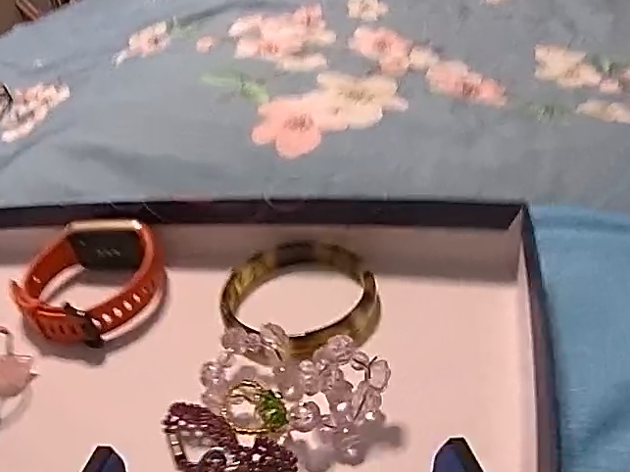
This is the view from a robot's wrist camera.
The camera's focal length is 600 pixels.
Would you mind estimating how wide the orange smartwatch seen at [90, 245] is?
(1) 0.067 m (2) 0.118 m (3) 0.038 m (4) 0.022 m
1
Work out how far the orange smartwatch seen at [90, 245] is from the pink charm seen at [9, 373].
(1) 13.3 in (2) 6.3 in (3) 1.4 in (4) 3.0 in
4
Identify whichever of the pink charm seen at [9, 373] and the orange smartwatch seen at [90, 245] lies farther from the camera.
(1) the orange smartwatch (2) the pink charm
1
